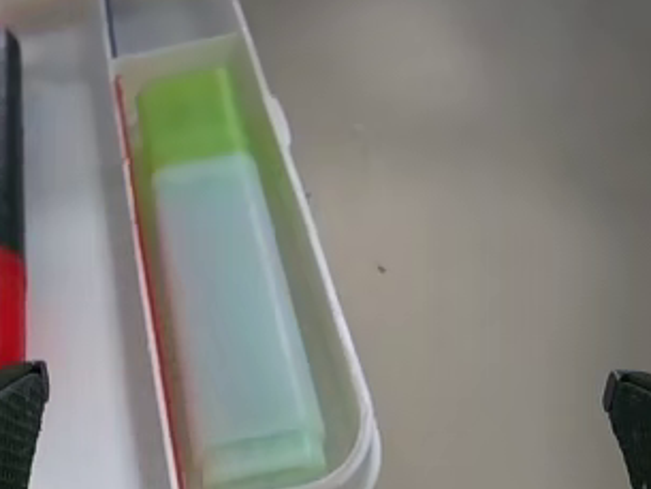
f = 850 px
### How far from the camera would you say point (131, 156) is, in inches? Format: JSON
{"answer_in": 8.1}

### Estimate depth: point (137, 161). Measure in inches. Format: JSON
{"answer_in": 8.1}

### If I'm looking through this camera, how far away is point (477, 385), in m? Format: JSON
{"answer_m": 0.172}

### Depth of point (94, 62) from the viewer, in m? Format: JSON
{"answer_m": 0.240}

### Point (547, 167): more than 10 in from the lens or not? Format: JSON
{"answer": false}

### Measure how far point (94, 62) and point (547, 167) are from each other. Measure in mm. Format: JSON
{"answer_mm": 126}

